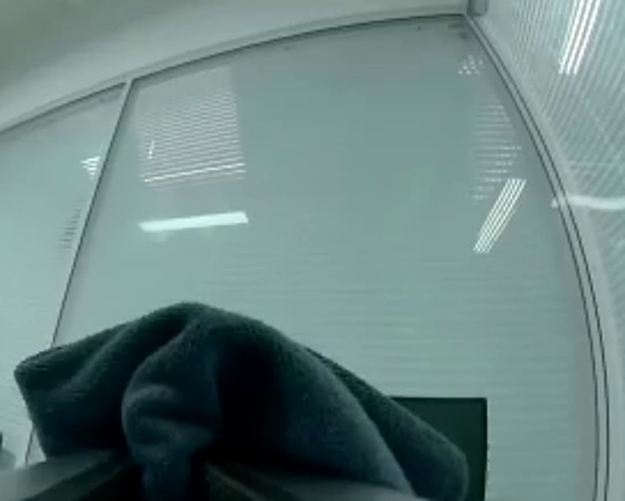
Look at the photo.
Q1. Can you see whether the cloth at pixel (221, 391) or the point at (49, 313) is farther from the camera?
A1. The point at (49, 313)

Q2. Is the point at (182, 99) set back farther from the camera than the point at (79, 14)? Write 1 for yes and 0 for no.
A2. 0

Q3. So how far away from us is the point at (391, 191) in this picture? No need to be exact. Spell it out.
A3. Eighty-six centimetres

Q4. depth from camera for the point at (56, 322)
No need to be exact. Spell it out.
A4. Seventy-seven centimetres

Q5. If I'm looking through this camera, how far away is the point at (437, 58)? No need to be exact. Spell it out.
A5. One hundred five centimetres

